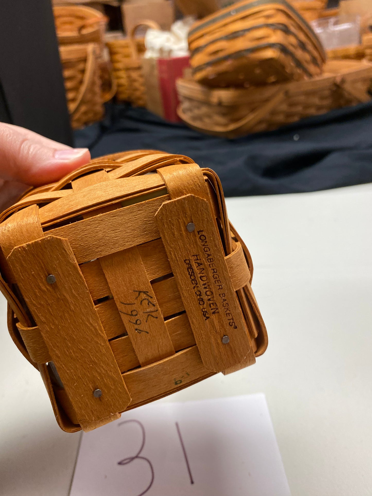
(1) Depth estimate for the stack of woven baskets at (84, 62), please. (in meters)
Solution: about 1.380 m
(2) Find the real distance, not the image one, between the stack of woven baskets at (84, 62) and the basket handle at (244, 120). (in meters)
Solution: about 0.454 m
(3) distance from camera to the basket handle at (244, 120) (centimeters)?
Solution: about 120.5 cm
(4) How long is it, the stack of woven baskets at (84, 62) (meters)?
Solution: about 0.302 m
